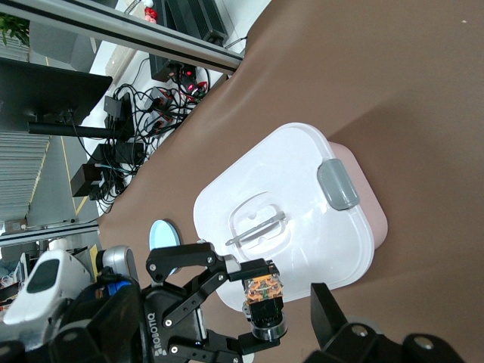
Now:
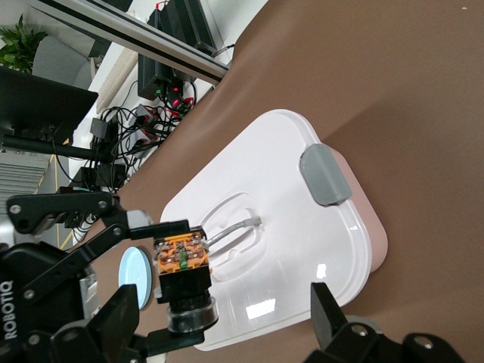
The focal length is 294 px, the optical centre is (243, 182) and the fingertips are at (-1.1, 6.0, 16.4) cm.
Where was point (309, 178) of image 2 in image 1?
[325, 186]
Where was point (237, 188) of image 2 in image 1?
[262, 187]
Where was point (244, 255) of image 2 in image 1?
[271, 242]
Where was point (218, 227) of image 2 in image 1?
[248, 217]
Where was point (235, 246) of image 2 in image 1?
[264, 235]
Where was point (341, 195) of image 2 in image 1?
[351, 203]
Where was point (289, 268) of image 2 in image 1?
[309, 254]
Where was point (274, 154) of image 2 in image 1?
[294, 163]
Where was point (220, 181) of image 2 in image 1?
[247, 180]
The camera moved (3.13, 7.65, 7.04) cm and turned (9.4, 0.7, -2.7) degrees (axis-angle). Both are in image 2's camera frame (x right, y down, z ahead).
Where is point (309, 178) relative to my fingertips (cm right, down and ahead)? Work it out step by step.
Match in image 1: (325, 186)
Lens distortion: small
With the camera's turn undone = (325, 186) rotated by (-9.4, -0.7, 2.7) degrees = (321, 239)
Parallax in y = 239 - 178 = 61 px
Pixels from centre = 239 - 182 = 57 px
Depth = (focal length · move down - pixels from centre · move ahead) / parallax = (294 · 7.65 - 57 · 7.04) / 61 = (2249.1 - 401.28) / 61 = 1847.82 / 61 = 30.3 cm
Right of the camera = (x - centre x) · depth / focal length = (309 - 243) · 30.3 / 294 = 6.8 cm
Down from the camera = (y - centre y) · depth / focal length = (178 - 182) · 30.3 / 294 = -0.4 cm
From the fingertips = (right, down, depth) - fingertips = (6.8, -0.4, 30.3) - (-1.1, 6.0, 16.4) = (7.9, -6.4, 13.9) cm
Between the fingers? no
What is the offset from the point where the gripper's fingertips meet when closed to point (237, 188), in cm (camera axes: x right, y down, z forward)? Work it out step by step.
Match in image 1: (262, 187)
Lens distortion: small
With the camera's turn undone = (262, 187) rotated by (-9.4, -0.7, 2.7) degrees = (257, 237)
Parallax in y = 237 - 188 = 49 px
Pixels from centre = 237 - 182 = 55 px
Depth = (focal length · move down - pixels from centre · move ahead) / parallax = (294 · 7.65 - 55 · 7.04) / 49 = (2249.1 - 387.2) / 49 = 1861.9 / 49 = 38.0 cm
Right of the camera = (x - centre x) · depth / focal length = (237 - 243) · 38.0 / 294 = -0.8 cm
Down from the camera = (y - centre y) · depth / focal length = (188 - 182) · 38.0 / 294 = 0.8 cm
From the fingertips = (right, down, depth) - fingertips = (-0.8, 0.8, 38.0) - (-1.1, 6.0, 16.4) = (0.3, -5.2, 21.6) cm
Between the fingers? no
